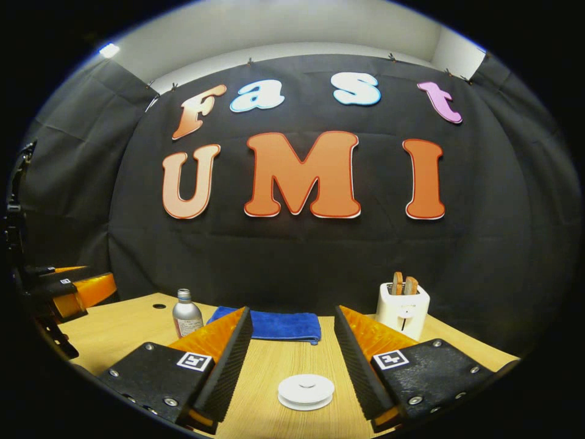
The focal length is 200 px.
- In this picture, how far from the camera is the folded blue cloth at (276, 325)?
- 490 millimeters.
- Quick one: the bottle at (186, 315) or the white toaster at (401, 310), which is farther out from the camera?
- The white toaster.
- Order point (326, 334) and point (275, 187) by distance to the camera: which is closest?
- Point (326, 334).
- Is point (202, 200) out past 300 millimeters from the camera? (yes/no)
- Yes.
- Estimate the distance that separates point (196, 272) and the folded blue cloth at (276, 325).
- 369 millimeters.
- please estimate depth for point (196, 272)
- 638 millimeters.
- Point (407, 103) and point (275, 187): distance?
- 637 millimeters.
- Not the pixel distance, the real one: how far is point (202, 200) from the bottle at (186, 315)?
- 487 millimeters.
